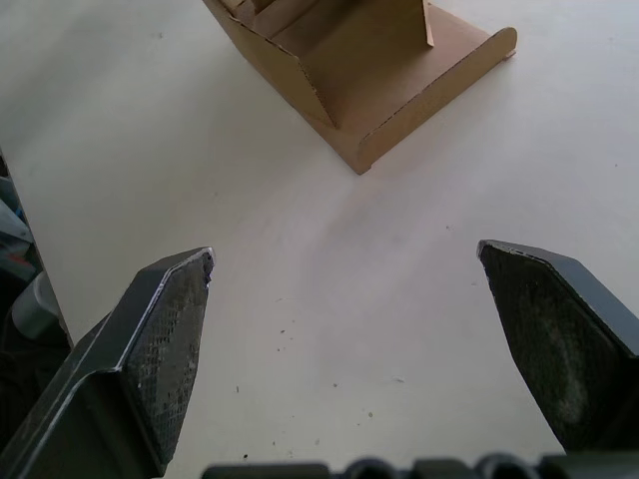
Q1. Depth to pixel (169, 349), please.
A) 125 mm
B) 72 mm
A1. B

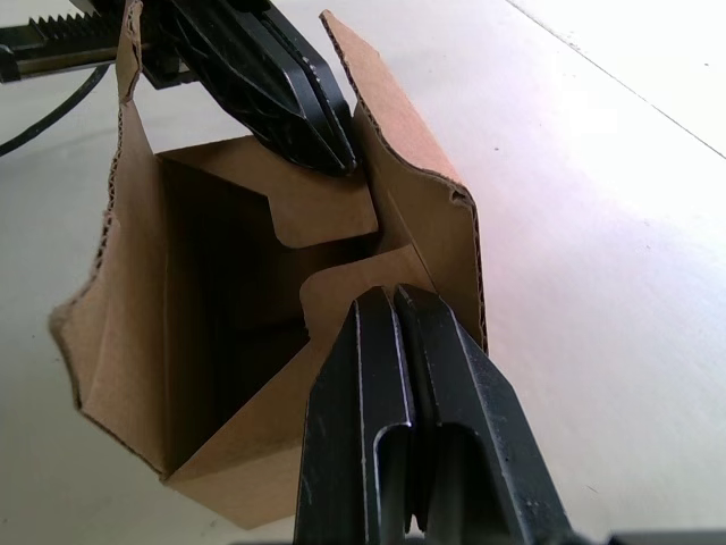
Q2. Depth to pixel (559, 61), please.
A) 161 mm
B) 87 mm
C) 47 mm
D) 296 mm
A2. D

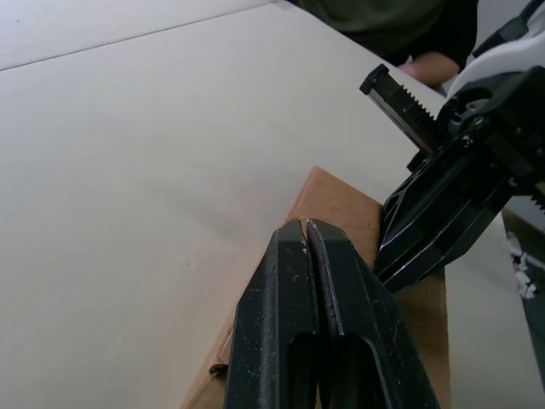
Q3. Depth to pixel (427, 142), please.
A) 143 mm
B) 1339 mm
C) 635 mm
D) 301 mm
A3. A

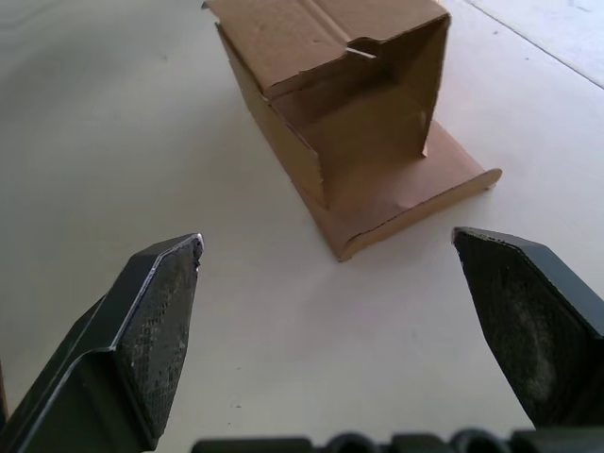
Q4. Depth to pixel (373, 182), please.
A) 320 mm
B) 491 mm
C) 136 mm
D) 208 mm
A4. D

